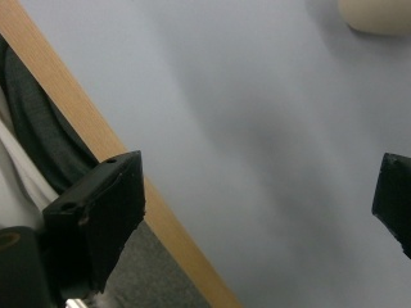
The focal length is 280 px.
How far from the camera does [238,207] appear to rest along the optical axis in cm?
16.6

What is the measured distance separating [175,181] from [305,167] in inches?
2.99

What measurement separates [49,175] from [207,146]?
140 mm

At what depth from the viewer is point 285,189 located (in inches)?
6.21

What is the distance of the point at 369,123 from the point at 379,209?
69 mm

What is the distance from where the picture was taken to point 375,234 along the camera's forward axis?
0.16m

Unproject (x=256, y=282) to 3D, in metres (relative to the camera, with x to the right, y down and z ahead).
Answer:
(0.033, 0.084, 0.179)

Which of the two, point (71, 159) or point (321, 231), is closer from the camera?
point (321, 231)

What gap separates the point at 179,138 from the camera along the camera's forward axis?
16.1cm

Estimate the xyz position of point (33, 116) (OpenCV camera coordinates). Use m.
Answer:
(-0.127, -0.028, 0.220)

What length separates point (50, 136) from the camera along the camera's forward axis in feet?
0.72

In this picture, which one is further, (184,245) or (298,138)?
(184,245)

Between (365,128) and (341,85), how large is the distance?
0.03 m

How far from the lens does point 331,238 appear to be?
161mm

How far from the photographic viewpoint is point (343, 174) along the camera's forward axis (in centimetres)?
14.9

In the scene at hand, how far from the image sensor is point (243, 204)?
0.542 feet

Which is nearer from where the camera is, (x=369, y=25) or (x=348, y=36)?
(x=369, y=25)
